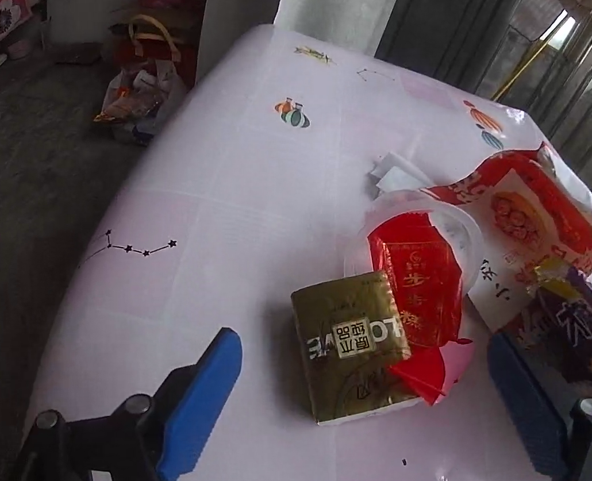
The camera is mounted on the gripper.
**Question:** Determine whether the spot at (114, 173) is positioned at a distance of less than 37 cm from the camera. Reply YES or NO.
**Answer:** NO.

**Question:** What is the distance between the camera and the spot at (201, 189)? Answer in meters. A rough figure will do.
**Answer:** 0.25 m.

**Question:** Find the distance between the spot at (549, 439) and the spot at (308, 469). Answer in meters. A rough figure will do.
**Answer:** 0.13 m.

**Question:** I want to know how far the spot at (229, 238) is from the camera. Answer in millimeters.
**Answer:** 230 mm.

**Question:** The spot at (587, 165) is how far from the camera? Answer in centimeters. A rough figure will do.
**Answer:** 99 cm.

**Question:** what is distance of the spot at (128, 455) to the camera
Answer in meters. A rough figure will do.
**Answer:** 0.06 m.

